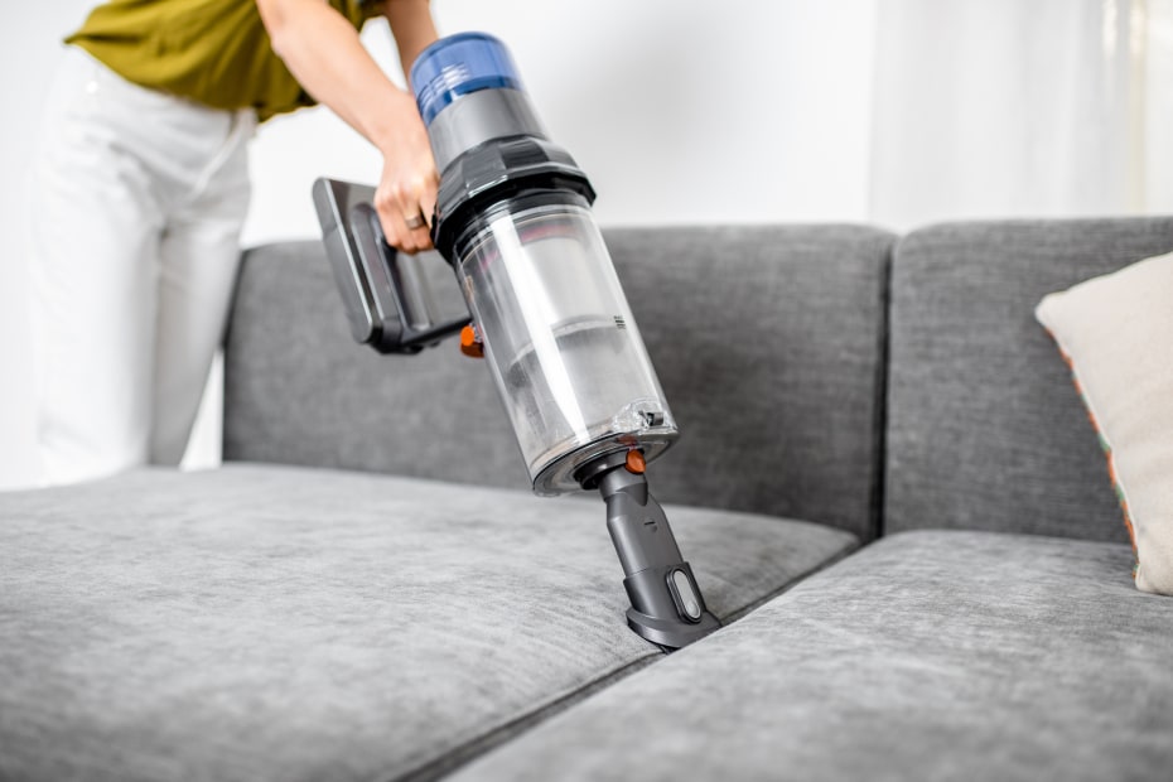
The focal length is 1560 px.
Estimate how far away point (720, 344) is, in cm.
184.2
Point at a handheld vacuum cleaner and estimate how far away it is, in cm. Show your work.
Position in the image: (526, 310)
Edge pixels: (415, 63), (693, 638)
Apparent size = √((693 - 415)² + (638 - 63)²) = 639 px
Physical size ≈ 55.3 cm
Depth = focal length · physical size / apparent size = 1560 · 55.3 / 639 = 135.0 cm
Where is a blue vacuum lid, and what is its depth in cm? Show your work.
Position in the image: (461, 71)
Edge pixels: (411, 88), (508, 53)
Apparent size = √((508 - 411)² + (88 - 53)²) = 103 px
Physical size ≈ 9.3 cm
Depth = focal length · physical size / apparent size = 1560 · 9.3 / 103 = 140.9 cm
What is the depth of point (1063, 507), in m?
1.650
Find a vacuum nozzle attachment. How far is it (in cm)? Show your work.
Position in the image: (648, 558)
Edge pixels: (608, 457), (686, 643)
Apparent size = √((686 - 608)² + (643 - 457)²) = 202 px
Physical size ≈ 17.0 cm
Depth = focal length · physical size / apparent size = 1560 · 17.0 / 202 = 131.3 cm
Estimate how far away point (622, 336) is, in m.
1.353
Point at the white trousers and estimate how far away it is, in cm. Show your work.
Position in the image: (128, 266)
Edge pixels: (105, 474), (143, 88)
Apparent size = √((143 - 105)² + (474 - 88)²) = 388 px
Physical size ≈ 50.3 cm
Depth = focal length · physical size / apparent size = 1560 · 50.3 / 388 = 202.2 cm
